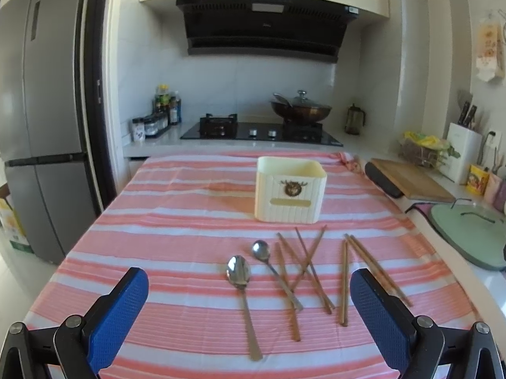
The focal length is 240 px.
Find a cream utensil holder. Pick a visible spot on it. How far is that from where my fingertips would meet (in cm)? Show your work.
Where the fingertips would meet: at (247, 264), depth ~ 13.1 cm
Cream utensil holder: at (290, 187), depth ~ 52.7 cm
Forward = object depth - fingertip depth = 52.7 - 13.1 = 39.6 cm
Right of the fingertips ~ 9.3 cm
Down from the fingertips ~ -6.6 cm
Distance = sqrt(forward**2 + right**2 + down**2) = sqrt(39.6**2 + 9.3**2 + (-6.6)**2) = 41.2 cm
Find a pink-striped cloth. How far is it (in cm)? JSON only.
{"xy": [178, 222], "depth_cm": 55.7}
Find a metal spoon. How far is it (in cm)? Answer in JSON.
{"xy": [260, 246], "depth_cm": 46.4}
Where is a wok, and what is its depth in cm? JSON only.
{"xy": [301, 110], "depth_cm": 104.6}
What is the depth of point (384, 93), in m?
1.018
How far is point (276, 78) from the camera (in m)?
1.328
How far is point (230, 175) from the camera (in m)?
0.809
